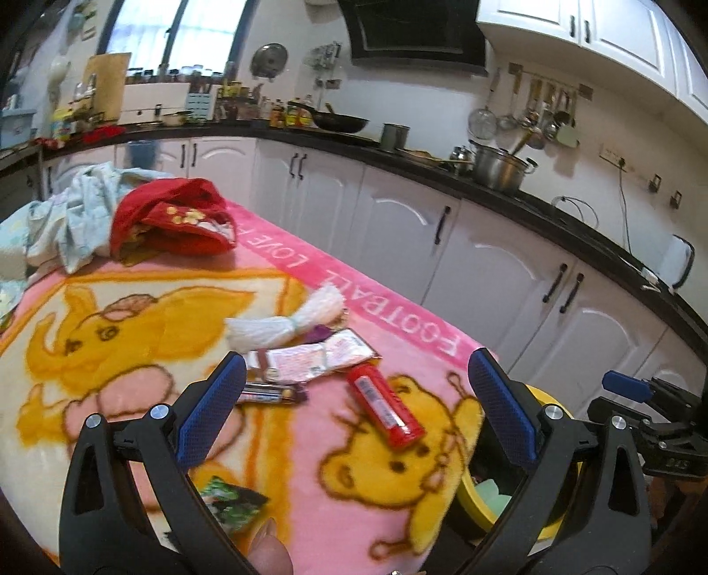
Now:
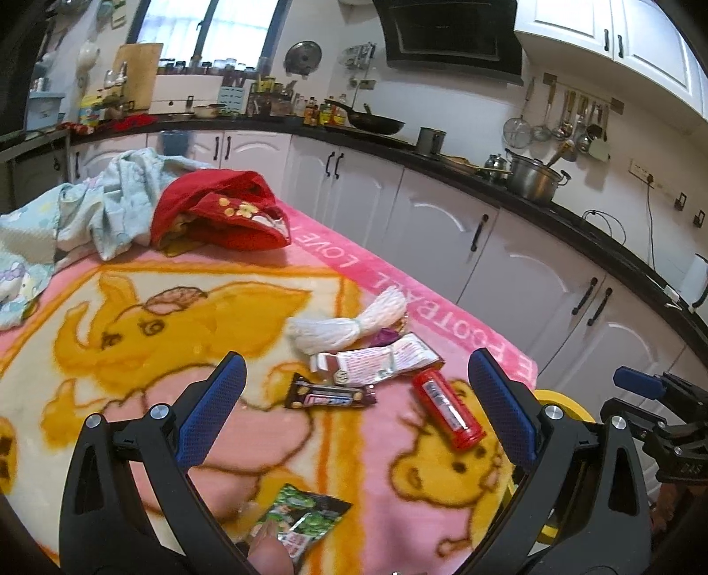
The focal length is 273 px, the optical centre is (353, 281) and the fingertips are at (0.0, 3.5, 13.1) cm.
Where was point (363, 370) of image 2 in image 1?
[294, 367]
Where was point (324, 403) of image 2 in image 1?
[254, 400]
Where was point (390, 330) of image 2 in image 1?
[324, 326]
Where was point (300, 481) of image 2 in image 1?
[229, 475]
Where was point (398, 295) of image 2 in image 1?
[332, 292]
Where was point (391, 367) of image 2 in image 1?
[324, 364]
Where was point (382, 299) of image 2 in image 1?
[318, 296]
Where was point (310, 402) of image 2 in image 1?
[241, 399]
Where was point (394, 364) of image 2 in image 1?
[327, 360]
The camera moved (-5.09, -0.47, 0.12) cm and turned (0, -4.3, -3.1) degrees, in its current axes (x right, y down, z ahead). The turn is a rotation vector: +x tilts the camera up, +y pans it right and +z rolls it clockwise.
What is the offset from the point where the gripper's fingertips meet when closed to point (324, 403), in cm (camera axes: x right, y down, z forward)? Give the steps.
Match in image 1: (254, 400)
Lens distortion: too large to triangulate
Estimated depth ~ 21.4 cm
Right of the camera ~ -2.5 cm
Down from the camera ~ 10.4 cm
Offset = (right, down, depth) - fingertips = (-2.5, 10.4, 21.4) - (0.0, 3.5, 13.1) = (-2.5, 6.9, 8.3) cm
Is that point where the fingertips would close? no
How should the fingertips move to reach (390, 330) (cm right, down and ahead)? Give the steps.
Match in image 1: (324, 326)
Lens distortion: small
Without the rotation = (324, 326) rotated by (0, 4.3, 3.1) degrees = (342, 325)
Parallax in x = 342 - 390 = -48 px
Pixels from centre = 342 - 353 = -11 px
Depth = (focal length * move right - pixels from centre * move ahead) / parallax = (273 * (-5.09) - (-11) * 0.12) / (-48) = (-1389.57 - (-1.32)) / (-48) = -1388.25 / (-48) = 28.9 cm
Right of the camera = (x - centre x) * depth / focal length = (390 - 353) * 28.9 / 273 = 3.9 cm
Down from the camera = (y - centre y) * depth / focal length = (330 - 281) * 28.9 / 273 = 5.2 cm
Offset = (right, down, depth) - fingertips = (3.9, 5.2, 28.9) - (0.0, 3.5, 13.1) = (3.9, 1.7, 15.8) cm
Is that point where the fingertips would close? no
